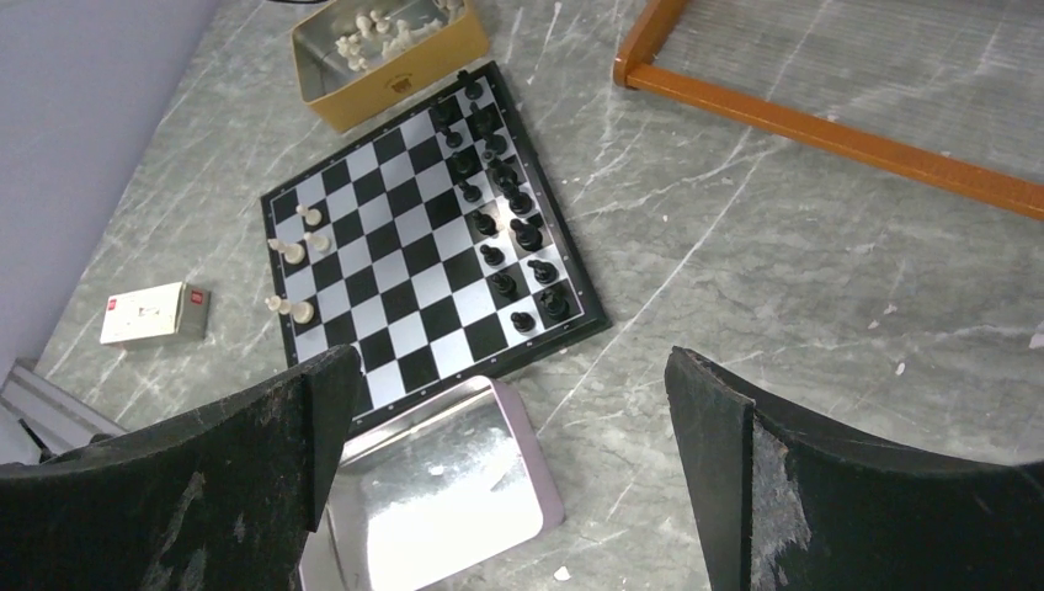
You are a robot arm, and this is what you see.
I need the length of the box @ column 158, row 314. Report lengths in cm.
approx. 11.3 centimetres
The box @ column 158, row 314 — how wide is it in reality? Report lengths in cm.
approx. 5.8 centimetres
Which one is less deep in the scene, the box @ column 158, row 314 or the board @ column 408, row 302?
the board
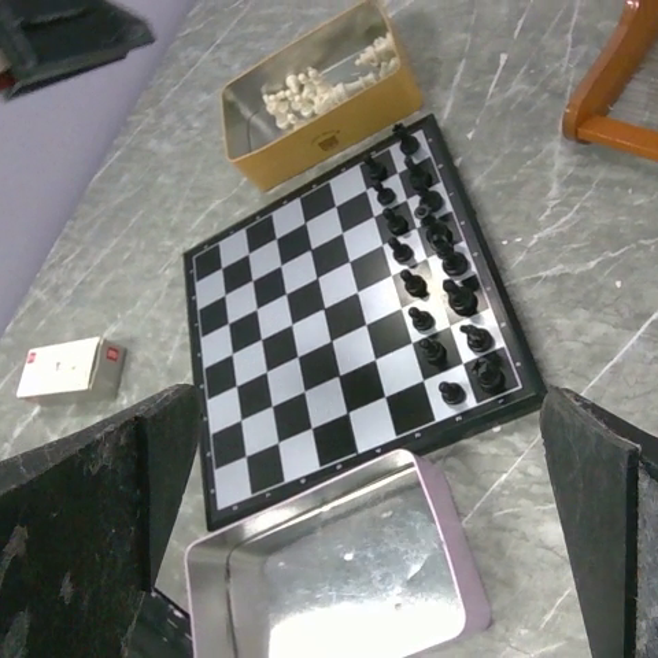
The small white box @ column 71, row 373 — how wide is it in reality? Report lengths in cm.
approx. 6.0 centimetres
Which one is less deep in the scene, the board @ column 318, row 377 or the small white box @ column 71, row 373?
the board
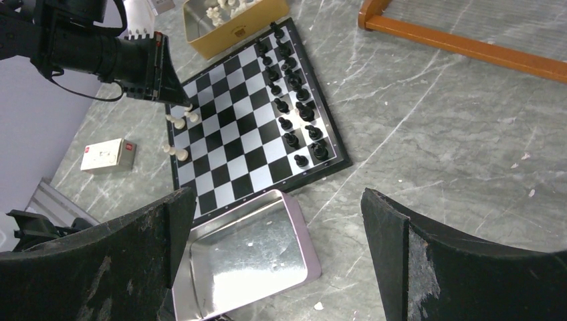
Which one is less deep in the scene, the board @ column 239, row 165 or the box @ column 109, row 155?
the board
